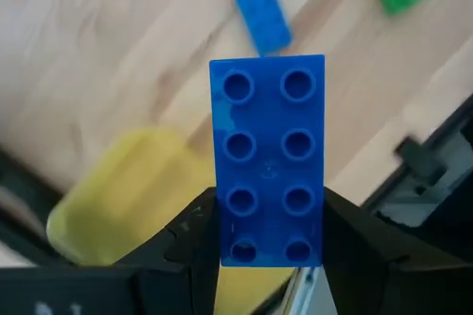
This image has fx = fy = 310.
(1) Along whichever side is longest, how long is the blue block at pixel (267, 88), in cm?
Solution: 6.4 centimetres
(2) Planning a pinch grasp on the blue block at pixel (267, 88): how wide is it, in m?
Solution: 0.033 metres
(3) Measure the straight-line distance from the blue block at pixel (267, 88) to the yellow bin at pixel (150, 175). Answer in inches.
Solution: 9.9 inches
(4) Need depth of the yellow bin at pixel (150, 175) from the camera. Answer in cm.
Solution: 31.3 centimetres
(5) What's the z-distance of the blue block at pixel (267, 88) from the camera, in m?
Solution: 0.087 metres
